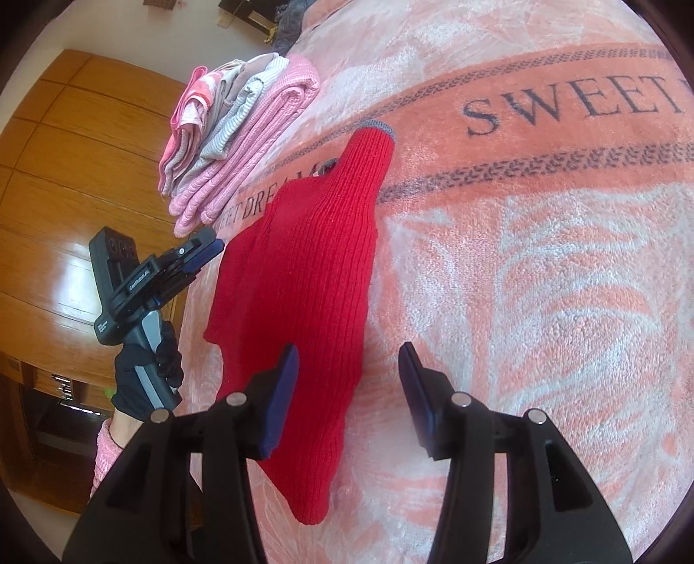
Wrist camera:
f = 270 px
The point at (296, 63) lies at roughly 380 mm from the camera.
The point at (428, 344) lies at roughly 137 mm from the camera.
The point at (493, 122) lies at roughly 134 mm from the camera.
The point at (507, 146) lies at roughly 125 mm from the camera.
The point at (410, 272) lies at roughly 157 mm from the camera.
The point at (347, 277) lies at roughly 156 mm from the camera.
